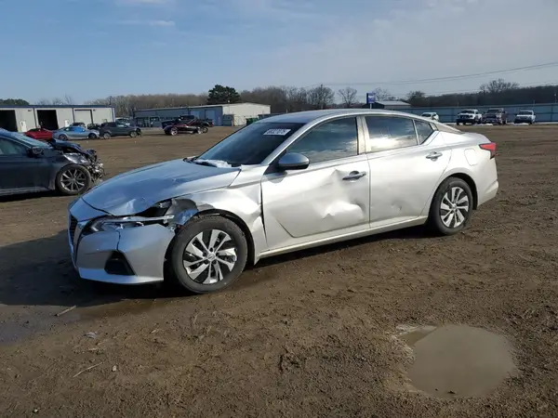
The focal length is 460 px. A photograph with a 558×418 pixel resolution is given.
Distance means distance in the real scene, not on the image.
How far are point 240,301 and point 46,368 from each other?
5.29 feet

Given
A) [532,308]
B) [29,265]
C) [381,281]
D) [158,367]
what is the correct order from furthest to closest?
[29,265], [381,281], [532,308], [158,367]

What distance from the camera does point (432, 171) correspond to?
5551 mm

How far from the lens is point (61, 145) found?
38.2ft

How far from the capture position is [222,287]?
438cm

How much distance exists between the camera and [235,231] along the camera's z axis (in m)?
4.36

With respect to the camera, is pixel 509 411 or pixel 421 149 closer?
pixel 509 411

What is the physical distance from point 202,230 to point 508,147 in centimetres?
1853

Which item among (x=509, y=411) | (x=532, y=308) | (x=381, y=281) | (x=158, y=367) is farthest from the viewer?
(x=381, y=281)

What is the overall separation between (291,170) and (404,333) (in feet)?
6.36

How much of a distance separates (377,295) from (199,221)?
174cm

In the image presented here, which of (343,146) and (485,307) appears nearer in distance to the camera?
(485,307)

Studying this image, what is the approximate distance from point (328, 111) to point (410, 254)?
1.94 meters

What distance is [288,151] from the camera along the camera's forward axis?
477 cm

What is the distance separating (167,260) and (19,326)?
1295mm

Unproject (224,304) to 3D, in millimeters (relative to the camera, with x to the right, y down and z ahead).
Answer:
(-482, 845, 4117)

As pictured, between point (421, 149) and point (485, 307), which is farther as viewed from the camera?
point (421, 149)

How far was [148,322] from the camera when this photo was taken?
12.5ft

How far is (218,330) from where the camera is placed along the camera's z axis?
11.9 ft

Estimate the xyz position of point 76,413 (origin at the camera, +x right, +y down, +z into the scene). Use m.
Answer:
(-1.15, 1.17, 2.65)

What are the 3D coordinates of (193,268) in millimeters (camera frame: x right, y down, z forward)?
(-778, 549, 4246)

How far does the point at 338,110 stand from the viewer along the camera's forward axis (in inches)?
217

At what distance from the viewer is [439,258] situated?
16.7 ft
